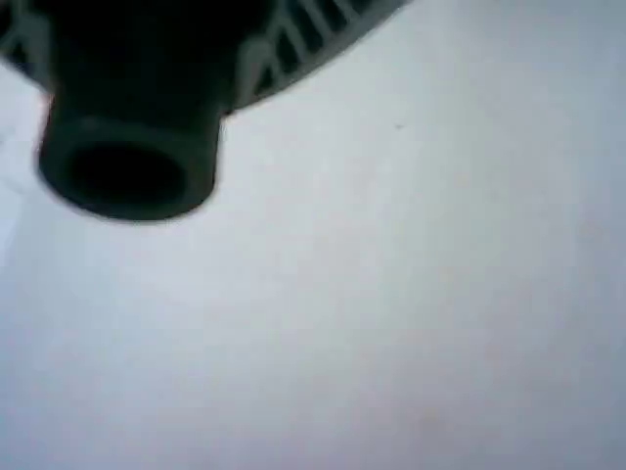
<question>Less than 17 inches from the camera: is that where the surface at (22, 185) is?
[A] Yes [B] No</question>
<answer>A</answer>
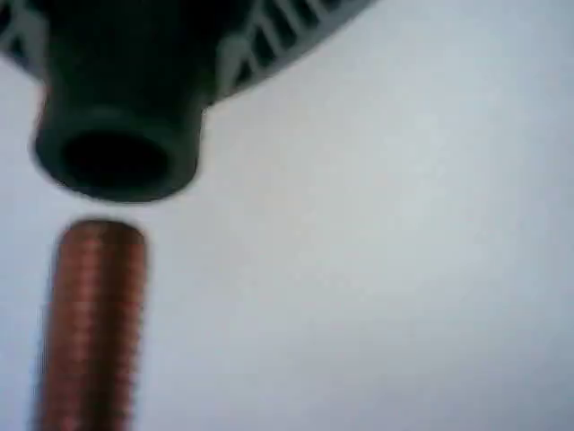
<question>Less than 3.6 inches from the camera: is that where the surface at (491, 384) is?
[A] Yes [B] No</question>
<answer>B</answer>
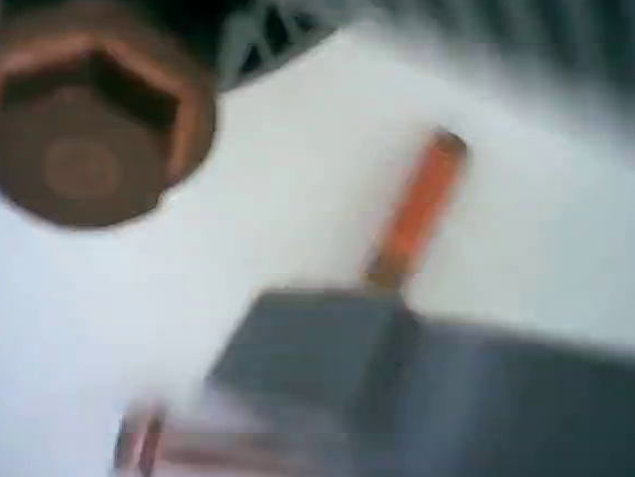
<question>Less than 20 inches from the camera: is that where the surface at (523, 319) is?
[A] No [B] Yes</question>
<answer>B</answer>
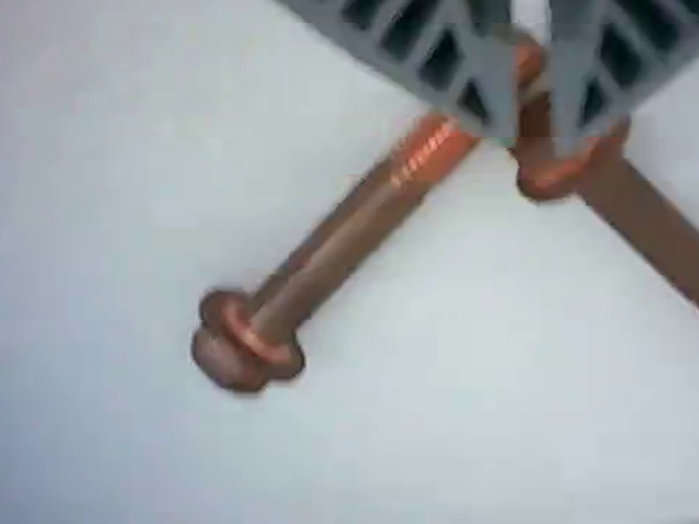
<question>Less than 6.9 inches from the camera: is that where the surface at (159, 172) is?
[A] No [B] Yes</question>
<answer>A</answer>
